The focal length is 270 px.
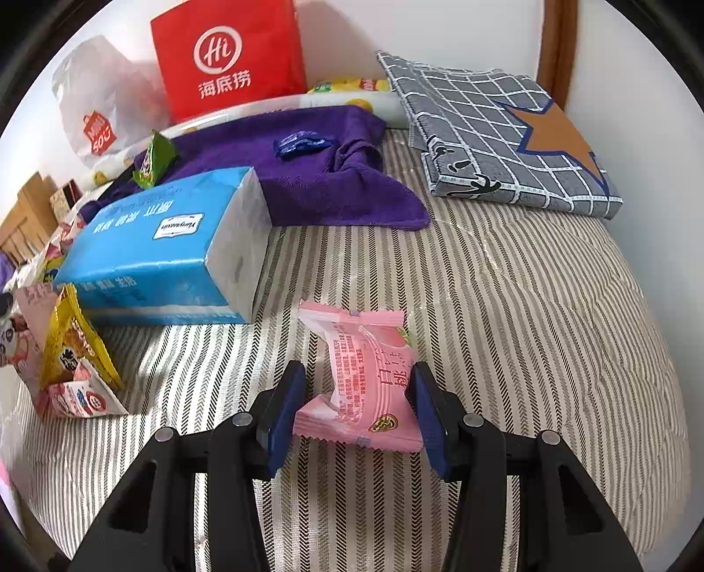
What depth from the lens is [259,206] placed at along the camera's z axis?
0.16m

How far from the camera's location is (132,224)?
0.362 ft

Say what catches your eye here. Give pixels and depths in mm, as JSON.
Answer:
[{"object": "striped mattress", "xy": [528, 307], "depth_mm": 146}, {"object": "blue tissue pack", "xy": [167, 246], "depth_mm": 99}, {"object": "pink snack packet", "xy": [359, 387], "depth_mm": 95}]

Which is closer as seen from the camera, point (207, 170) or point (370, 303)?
point (370, 303)

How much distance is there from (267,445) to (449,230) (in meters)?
0.18

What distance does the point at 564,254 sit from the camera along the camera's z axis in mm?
176

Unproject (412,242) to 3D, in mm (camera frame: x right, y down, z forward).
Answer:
(37, -38, 178)

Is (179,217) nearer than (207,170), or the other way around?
(179,217)

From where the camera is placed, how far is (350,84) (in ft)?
1.10

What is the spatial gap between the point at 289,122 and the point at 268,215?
0.20 m

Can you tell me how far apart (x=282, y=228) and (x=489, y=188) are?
0.17 meters

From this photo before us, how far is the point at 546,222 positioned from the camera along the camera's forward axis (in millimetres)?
201

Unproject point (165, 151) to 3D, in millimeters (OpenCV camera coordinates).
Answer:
(-255, -196, 250)

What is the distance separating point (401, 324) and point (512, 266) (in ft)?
0.32

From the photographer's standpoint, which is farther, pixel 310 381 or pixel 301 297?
pixel 301 297

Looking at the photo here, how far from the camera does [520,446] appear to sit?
6.3 cm

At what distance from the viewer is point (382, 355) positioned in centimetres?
10.6

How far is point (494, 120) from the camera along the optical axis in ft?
0.81
